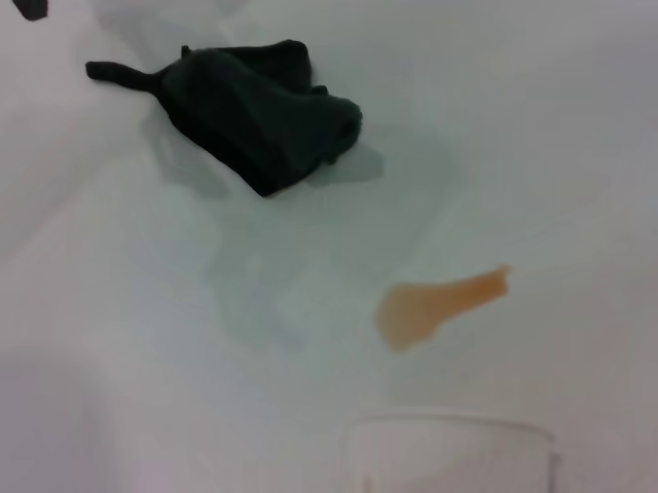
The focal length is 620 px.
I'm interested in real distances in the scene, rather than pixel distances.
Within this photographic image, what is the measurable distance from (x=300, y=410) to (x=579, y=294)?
0.138 m

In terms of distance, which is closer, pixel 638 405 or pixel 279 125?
pixel 638 405

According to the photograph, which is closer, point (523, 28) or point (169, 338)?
point (169, 338)

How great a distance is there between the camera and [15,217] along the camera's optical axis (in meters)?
0.329

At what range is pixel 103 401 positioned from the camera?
27.6cm

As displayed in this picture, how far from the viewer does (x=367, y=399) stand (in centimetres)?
27.0

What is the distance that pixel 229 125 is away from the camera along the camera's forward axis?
0.330 meters

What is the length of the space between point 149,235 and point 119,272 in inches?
0.94

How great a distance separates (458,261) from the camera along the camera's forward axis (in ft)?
0.988

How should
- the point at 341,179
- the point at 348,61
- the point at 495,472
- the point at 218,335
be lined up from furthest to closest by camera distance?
1. the point at 348,61
2. the point at 341,179
3. the point at 218,335
4. the point at 495,472

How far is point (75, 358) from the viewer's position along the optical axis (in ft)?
0.942

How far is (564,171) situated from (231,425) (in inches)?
8.24

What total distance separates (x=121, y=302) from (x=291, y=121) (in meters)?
0.120

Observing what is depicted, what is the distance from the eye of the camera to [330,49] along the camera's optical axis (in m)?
0.381

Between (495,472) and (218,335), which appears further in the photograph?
(218,335)

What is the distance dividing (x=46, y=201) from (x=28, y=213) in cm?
1.1

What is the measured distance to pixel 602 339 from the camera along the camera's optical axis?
0.913 ft

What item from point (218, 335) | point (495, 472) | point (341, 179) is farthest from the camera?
point (341, 179)

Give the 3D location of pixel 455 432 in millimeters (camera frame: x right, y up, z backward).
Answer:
(50, -77, -261)

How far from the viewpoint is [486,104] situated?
353 millimetres

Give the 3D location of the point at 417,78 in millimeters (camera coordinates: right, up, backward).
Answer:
(48, 99, -365)

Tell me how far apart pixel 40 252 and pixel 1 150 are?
78 mm

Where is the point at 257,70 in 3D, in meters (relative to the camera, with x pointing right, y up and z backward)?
(-0.045, 0.102, -0.359)
